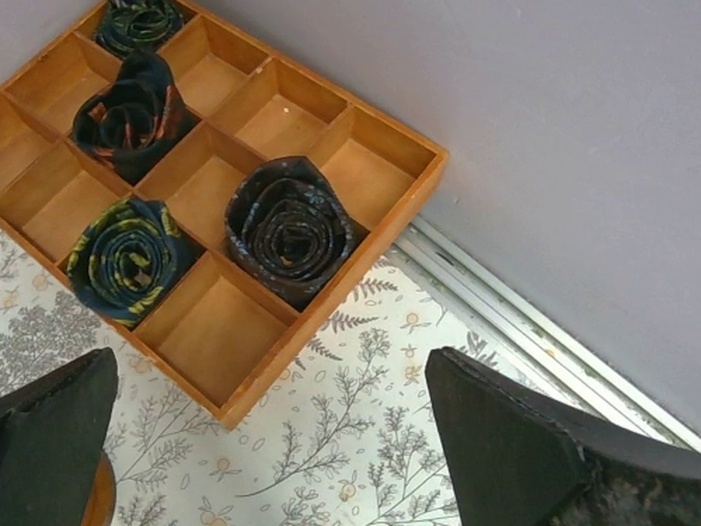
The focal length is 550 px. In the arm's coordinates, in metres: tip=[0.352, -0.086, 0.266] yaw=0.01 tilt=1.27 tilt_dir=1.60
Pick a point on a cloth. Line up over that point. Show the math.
Cloth: at (289, 227)
Spot straight below the gripper: (309, 459)
Error right in the image ≈ -0.008 m
Error up in the image ≈ 0.163 m
Image right, in the arm's axes = (cos(yaw), sin(yaw)) = (cos(0.01), sin(0.01)) = (1.000, 0.010)
Image up, in the arm's axes = (-sin(yaw), cos(yaw)) = (-0.010, 1.000)
Move = error right × image right + error up × image up = -0.008 × (1.000, 0.010) + 0.163 × (-0.010, 1.000) = (-0.010, 0.163) m
Goal = tip + move = (0.352, -0.086) + (-0.010, 0.163) = (0.342, 0.077) m
Length of the move = √((-0.010)² + 0.163²) = 0.163 m
Already lined up (within 0.02 m)? 0.163 ≥ 0.02, so no
